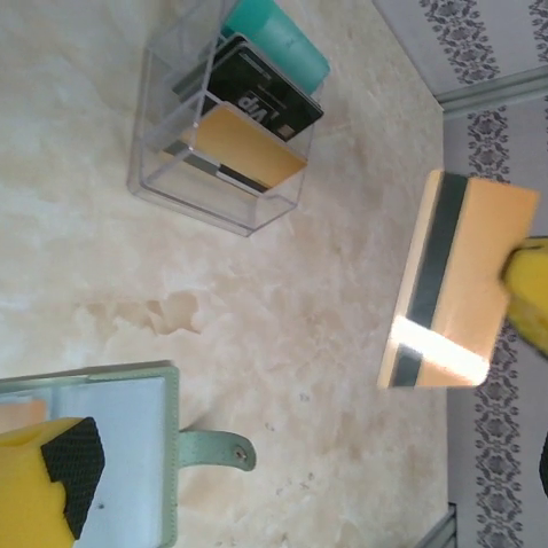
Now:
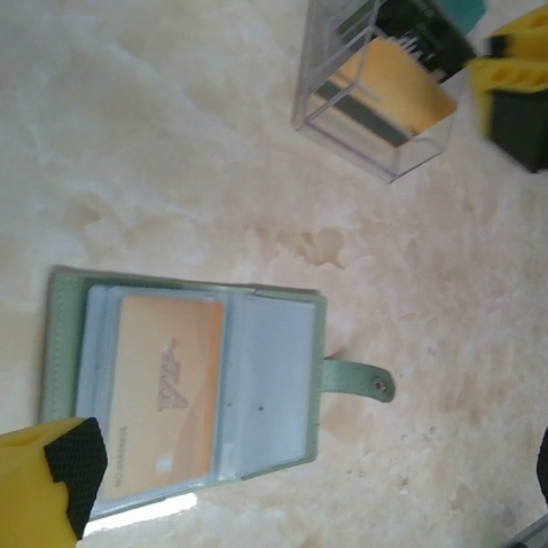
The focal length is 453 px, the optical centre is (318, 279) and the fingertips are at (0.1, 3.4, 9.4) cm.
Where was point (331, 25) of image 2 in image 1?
[167, 84]
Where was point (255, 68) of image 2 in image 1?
[77, 131]
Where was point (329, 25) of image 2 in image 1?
[164, 83]
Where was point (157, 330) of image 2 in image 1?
out of view
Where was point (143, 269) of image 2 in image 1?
out of view
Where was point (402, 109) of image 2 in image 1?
[250, 166]
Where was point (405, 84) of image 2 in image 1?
[248, 143]
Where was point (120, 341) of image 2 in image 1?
out of view
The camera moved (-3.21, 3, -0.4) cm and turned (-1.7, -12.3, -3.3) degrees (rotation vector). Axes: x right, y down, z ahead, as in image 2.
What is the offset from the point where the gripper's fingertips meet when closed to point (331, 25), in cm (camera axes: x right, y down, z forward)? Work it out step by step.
Match in image 1: (167, 84)
Lens distortion: small
Without the rotation = (167, 84) rotated by (1.7, 12.3, 3.3) degrees = (279, 71)
Parallax in x = 279 - 331 = -52 px
Pixels from centre = 279 - 318 = -39 px
Depth = (focal length * move right - pixels from centre * move ahead) / parallax = (453 * (-3.21) - (-39) * (-0.4)) / (-52) = (-1454.13 - 15.6) / (-52) = -1469.73 / (-52) = 28.3 cm
Right of the camera: about 0.9 cm
Down from the camera: about -16.0 cm
Offset = (right, down, depth) - fingertips = (0.9, -16.0, 28.3) - (0.1, 3.4, 9.4) = (0.8, -19.4, 18.9) cm
Between the fingers? no
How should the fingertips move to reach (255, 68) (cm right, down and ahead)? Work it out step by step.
Match in image 1: (77, 131)
Lens distortion: small
Without the rotation = (77, 131) rotated by (1.7, 12.3, 3.3) degrees = (197, 119)
Parallax in x = 197 - 255 = -58 px
Pixels from centre = 197 - 318 = -121 px
Depth = (focal length * move right - pixels from centre * move ahead) / parallax = (453 * (-3.21) - (-121) * (-0.4)) / (-58) = (-1454.13 - 48.4) / (-58) = -1502.53 / (-58) = 25.9 cm
Right of the camera = (x - centre x) * depth / focal length = (255 - 318) * 25.9 / 453 = -3.6 cm
Down from the camera = (y - centre y) * depth / focal length = (68 - 279) * 25.9 / 453 = -12.1 cm
Offset = (right, down, depth) - fingertips = (-3.6, -12.1, 25.9) - (0.1, 3.4, 9.4) = (-3.7, -15.5, 16.5) cm
Between the fingers? no
